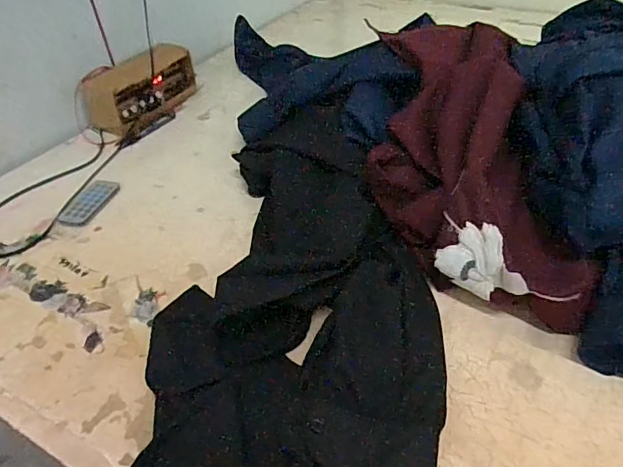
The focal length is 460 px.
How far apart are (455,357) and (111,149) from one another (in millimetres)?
563

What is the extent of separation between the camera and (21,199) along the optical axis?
1.966ft

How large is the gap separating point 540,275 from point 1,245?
58.6cm

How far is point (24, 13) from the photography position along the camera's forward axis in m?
0.625

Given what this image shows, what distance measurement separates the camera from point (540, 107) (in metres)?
0.456

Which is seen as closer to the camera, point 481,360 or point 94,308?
point 481,360

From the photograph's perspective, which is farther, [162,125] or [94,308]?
[162,125]

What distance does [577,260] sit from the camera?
415 mm

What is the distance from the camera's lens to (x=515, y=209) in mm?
430

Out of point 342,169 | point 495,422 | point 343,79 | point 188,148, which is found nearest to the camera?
point 495,422

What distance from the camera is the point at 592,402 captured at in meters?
0.381

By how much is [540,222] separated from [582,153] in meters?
0.073

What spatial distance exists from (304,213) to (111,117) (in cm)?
37.8

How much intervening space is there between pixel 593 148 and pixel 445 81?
0.566 ft

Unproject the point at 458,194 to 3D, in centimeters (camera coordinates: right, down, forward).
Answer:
(13.9, -3.7, 43.5)

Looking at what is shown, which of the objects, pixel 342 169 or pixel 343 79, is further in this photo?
pixel 343 79

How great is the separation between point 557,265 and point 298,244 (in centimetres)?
24.8

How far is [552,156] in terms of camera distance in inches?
16.99

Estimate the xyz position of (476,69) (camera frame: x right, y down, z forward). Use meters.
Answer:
(0.182, -0.181, 0.510)

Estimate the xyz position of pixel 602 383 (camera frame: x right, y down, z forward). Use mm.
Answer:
(247, 128, 393)

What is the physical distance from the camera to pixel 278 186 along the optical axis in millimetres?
555

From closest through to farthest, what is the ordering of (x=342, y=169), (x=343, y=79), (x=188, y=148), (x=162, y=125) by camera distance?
(x=342, y=169) < (x=343, y=79) < (x=188, y=148) < (x=162, y=125)

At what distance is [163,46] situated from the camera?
74.4cm
